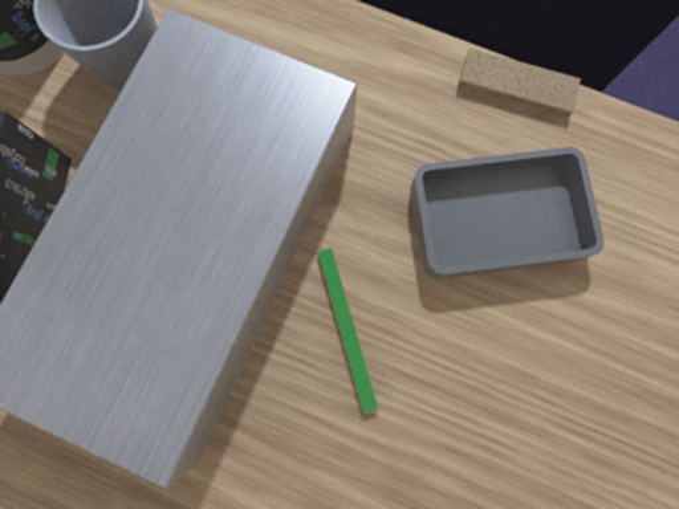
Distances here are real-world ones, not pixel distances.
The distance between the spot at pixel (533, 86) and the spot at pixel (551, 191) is 6.3 cm.
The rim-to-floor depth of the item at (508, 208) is 1.5 cm.
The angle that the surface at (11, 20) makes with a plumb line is 0°.
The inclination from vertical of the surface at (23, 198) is 0°.
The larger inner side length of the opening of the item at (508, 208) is 8.6 cm.
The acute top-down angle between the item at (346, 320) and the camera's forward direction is 17°.
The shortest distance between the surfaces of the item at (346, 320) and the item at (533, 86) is 12.4 cm.
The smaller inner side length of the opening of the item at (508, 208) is 5.4 cm.
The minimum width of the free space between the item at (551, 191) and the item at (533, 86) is 2.7 cm.
